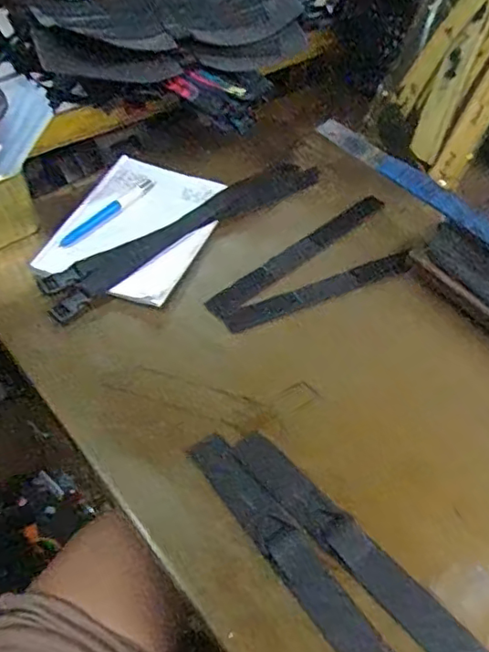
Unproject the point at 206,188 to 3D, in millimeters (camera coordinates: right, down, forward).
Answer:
(-45, -168, 719)

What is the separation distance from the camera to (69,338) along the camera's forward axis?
23.61 inches

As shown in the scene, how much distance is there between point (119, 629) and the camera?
1.852 feet

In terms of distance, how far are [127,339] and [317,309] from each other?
19.4 centimetres

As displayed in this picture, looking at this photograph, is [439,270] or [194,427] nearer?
[194,427]

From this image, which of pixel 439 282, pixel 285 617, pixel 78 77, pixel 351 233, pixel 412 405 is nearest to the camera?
pixel 285 617

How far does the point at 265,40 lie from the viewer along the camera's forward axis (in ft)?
2.65

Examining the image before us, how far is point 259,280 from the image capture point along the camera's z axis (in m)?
0.62

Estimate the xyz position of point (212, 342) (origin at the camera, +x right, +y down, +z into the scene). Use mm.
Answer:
(-31, 17, 576)

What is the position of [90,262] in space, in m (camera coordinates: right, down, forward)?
(-0.160, -0.066, 0.626)

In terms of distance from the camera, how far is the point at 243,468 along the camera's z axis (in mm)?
496

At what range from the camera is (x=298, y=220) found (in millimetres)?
675

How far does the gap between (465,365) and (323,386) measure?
5.31 inches

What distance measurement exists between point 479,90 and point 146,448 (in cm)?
50.6

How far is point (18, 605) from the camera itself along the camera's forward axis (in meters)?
0.57

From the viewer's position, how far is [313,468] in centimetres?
49.5

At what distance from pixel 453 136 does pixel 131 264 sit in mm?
387

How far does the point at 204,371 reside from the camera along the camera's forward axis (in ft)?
1.82

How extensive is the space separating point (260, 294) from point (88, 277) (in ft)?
0.58

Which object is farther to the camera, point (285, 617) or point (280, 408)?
point (280, 408)

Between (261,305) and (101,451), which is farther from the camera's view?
(261,305)

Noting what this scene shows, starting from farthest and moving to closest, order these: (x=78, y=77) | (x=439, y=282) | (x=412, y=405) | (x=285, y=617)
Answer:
(x=78, y=77) > (x=439, y=282) > (x=412, y=405) > (x=285, y=617)

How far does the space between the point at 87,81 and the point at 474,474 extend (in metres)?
0.63
